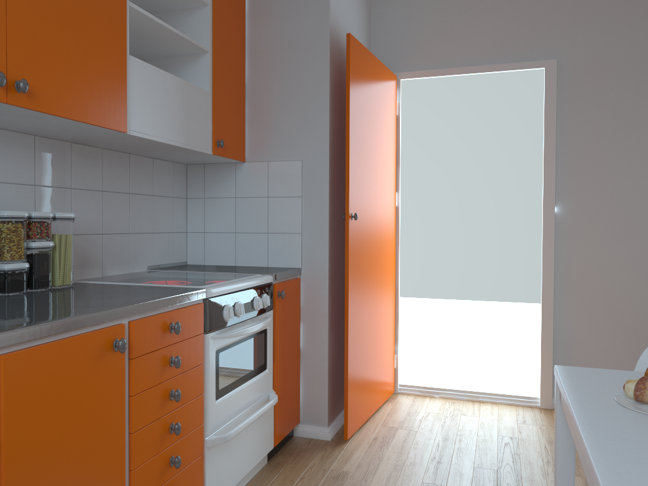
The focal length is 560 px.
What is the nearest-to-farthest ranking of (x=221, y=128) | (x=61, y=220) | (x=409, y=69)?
(x=61, y=220)
(x=221, y=128)
(x=409, y=69)

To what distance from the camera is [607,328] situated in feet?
10.6

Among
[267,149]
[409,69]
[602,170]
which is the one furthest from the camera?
[409,69]

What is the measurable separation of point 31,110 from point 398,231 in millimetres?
2429

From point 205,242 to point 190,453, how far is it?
1381 mm

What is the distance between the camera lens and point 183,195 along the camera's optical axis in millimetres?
3045

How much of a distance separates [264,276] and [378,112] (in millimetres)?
1298

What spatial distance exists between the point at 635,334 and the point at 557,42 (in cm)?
175

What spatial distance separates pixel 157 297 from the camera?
5.55 ft

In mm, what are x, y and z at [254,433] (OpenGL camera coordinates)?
(-219, -823, -2342)

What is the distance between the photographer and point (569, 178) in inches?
129

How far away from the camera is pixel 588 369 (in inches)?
48.6

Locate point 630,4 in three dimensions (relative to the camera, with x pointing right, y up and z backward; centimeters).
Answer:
(183, 131, -317)

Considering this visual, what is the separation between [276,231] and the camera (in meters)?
2.91

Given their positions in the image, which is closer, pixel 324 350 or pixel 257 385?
pixel 257 385

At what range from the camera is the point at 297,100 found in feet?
9.39

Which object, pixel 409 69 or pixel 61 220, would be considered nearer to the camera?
pixel 61 220

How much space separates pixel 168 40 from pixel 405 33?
1743 millimetres

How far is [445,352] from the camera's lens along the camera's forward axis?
9.54 m

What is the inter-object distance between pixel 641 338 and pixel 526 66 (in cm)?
170

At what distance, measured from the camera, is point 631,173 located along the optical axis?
3182 millimetres

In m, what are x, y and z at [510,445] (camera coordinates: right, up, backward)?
(1.00, -1.03, -2.77)

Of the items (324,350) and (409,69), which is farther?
(409,69)
